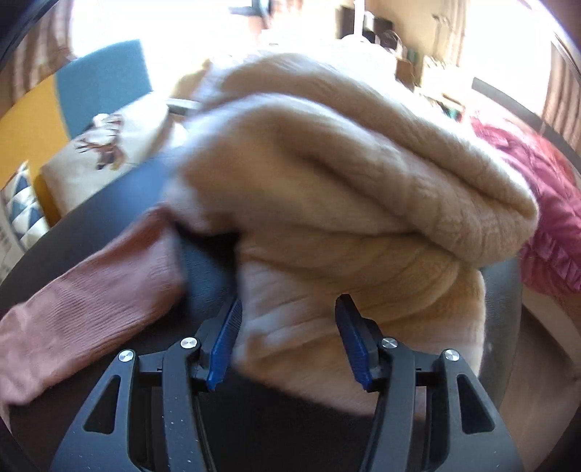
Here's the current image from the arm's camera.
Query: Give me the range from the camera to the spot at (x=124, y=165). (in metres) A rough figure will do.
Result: 0.51 metres.
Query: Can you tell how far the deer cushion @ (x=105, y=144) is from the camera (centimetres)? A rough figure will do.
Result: 47 centimetres.
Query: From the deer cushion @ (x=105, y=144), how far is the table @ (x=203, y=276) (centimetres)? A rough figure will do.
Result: 65 centimetres.
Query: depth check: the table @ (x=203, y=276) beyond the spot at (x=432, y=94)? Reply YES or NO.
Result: NO.
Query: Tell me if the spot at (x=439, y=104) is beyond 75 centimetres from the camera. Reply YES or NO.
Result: YES.
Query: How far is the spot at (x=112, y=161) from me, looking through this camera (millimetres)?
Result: 481 millimetres.
